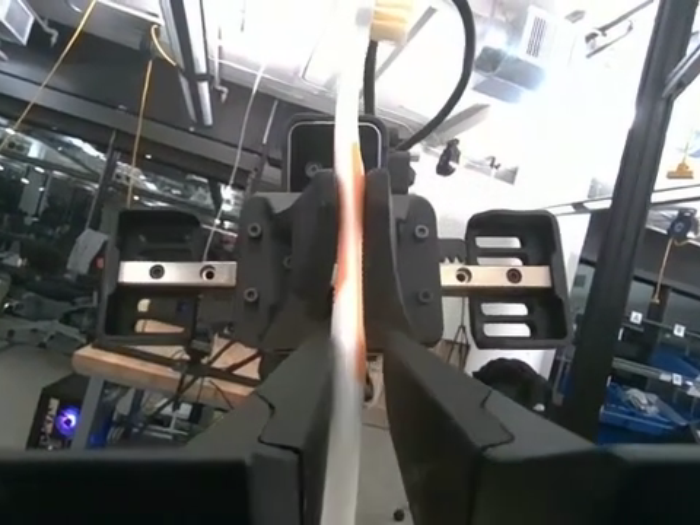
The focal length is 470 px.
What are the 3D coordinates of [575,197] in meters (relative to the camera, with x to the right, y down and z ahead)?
(1.781, -0.515, 3.874)

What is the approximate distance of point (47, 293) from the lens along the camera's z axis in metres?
4.239

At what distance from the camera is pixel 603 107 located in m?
3.239

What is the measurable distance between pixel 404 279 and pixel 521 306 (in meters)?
0.071

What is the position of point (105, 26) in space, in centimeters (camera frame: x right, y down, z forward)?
(-199.1, -192.0, 370.7)

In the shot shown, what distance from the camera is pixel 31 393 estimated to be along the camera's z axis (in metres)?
3.021

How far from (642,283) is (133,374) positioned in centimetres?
541.7

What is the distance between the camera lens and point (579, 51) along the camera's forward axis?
9.549ft

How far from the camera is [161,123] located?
4.139 meters

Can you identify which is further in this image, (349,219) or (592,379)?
(592,379)

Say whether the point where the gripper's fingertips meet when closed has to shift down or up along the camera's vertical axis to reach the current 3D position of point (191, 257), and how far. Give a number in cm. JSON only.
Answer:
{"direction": "up", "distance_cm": 2.2}

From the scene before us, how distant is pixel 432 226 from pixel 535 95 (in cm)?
341.4

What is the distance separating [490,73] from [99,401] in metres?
2.800

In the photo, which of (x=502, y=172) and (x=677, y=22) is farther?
(x=502, y=172)

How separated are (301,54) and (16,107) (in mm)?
2475

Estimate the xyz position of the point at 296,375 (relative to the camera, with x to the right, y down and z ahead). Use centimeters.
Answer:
(-0.9, 1.9, 8.0)

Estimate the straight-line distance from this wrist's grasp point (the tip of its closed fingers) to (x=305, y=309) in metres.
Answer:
0.041

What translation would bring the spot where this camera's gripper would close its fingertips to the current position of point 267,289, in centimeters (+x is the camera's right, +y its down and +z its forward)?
(-3.2, -1.0, 5.9)

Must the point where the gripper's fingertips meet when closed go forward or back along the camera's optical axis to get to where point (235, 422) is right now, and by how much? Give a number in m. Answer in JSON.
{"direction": "back", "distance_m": 0.046}

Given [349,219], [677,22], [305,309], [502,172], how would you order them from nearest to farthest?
[349,219] < [305,309] < [677,22] < [502,172]

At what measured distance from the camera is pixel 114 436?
7.501ft

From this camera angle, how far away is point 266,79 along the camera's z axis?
13.698 ft

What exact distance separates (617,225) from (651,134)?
4.23 inches

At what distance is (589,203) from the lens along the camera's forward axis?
3.575 meters

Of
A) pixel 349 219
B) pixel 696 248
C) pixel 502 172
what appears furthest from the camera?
pixel 696 248

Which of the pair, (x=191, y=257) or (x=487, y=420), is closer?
(x=487, y=420)

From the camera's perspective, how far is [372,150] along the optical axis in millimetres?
225
